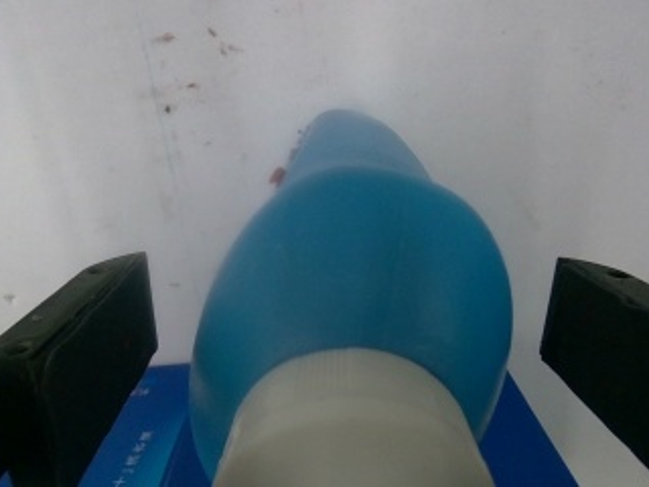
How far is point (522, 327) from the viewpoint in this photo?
25.8 cm

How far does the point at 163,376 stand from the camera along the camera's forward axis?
255 millimetres

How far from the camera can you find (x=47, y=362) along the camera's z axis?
5.8 cm

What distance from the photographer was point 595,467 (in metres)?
0.288

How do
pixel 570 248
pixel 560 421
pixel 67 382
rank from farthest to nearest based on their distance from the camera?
pixel 560 421
pixel 570 248
pixel 67 382

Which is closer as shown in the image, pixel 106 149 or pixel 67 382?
pixel 67 382

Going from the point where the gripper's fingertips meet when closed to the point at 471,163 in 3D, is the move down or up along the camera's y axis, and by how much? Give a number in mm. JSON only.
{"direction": "up", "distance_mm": 49}

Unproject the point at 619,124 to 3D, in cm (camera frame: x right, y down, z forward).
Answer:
(14.6, -5.9, 22.5)

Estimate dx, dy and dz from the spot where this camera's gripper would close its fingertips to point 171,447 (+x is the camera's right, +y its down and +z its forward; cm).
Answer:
(-7.4, 8.6, 8.4)

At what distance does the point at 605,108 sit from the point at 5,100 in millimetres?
302

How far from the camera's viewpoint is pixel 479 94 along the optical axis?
8.71 inches

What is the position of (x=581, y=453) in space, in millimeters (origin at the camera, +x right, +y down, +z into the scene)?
(162, 133, 284)

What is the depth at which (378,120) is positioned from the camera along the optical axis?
0.724 feet

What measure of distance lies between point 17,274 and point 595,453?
1.213 ft

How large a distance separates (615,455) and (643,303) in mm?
278

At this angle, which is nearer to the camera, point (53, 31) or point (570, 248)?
point (53, 31)

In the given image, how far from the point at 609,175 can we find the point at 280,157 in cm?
17.0

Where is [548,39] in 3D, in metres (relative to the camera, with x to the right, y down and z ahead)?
(0.106, -0.097, 0.214)

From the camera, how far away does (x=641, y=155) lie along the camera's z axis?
22.9 cm

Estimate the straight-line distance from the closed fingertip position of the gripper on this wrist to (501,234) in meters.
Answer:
0.158

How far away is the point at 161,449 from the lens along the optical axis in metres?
0.198

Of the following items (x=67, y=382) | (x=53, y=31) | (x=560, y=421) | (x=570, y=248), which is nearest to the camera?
(x=67, y=382)

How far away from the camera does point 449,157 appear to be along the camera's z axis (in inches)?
9.06

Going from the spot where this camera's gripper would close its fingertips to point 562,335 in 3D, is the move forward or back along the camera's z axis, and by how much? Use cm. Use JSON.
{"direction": "back", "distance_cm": 2.2}

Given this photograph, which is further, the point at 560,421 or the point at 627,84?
the point at 560,421

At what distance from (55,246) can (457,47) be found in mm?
238
